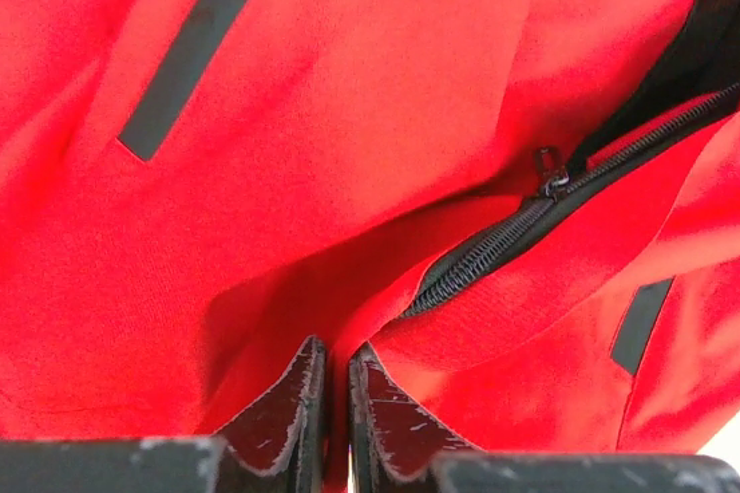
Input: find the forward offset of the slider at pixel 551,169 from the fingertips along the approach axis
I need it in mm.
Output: 61 millimeters
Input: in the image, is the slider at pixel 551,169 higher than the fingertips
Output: yes
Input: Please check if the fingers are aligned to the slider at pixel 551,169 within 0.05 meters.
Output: no
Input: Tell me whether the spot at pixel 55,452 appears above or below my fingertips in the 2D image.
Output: below
